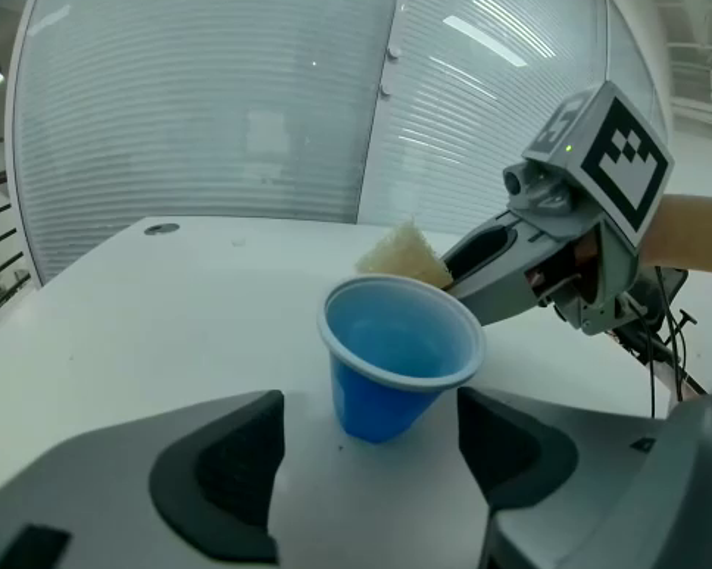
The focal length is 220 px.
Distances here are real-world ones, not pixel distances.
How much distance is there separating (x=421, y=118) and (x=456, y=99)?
123 millimetres

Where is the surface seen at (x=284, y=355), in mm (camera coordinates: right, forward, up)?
(-54, 161, -53)

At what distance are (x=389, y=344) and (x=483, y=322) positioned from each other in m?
0.06

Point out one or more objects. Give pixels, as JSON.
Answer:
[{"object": "cup", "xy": [396, 366]}]

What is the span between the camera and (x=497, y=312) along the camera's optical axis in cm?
11.1

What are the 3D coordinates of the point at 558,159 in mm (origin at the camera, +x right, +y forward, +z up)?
(105, 80, 66)

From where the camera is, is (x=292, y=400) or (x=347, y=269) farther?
(x=347, y=269)

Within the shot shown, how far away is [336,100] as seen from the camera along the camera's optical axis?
15.65 inches

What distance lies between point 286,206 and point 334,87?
0.29 meters

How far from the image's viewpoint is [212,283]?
22.3cm

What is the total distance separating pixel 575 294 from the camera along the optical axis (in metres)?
0.10

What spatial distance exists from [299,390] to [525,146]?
87.9 cm

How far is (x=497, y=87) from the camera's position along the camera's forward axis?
0.42 metres

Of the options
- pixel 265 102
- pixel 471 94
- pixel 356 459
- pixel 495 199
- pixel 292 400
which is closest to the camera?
pixel 356 459

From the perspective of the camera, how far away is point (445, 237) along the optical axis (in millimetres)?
526

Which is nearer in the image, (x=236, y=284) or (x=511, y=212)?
(x=511, y=212)

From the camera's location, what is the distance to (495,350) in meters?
0.20

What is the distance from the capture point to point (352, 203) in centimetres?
52.6
